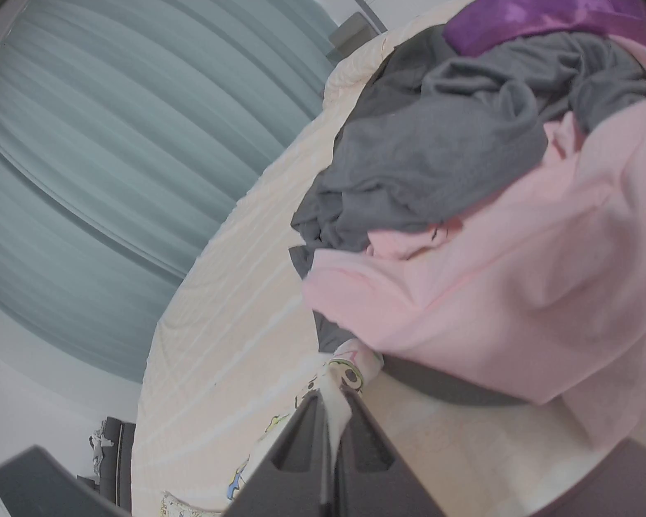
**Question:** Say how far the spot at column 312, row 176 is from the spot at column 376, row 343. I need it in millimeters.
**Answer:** Around 364 millimeters.

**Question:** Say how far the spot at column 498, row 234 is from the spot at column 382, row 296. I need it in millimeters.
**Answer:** Around 68 millimeters.

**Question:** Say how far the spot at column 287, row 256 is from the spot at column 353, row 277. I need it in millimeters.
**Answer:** Around 183 millimeters.

